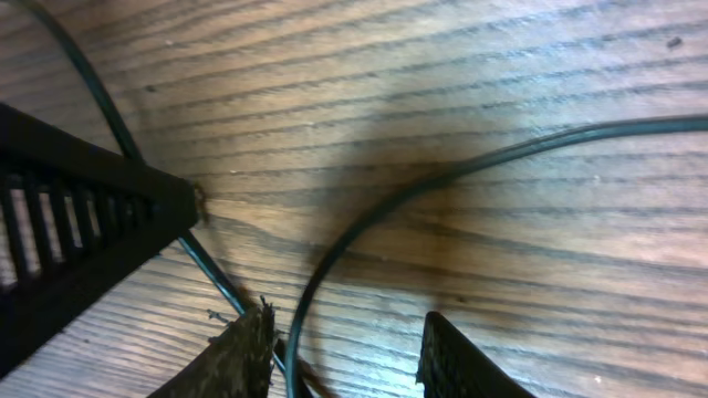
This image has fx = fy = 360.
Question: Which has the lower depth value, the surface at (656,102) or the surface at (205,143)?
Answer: The surface at (656,102) is nearer.

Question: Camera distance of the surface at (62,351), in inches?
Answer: 6.0 inches or so.

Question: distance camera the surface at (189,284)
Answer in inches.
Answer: 5.2 inches or so.

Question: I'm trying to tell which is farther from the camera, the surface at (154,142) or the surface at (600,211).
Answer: The surface at (154,142) is more distant.

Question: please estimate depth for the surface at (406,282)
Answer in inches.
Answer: Close to 4.4 inches.

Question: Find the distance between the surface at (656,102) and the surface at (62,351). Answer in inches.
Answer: Looks like 9.0 inches.

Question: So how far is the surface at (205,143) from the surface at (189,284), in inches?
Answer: I get 2.1 inches.

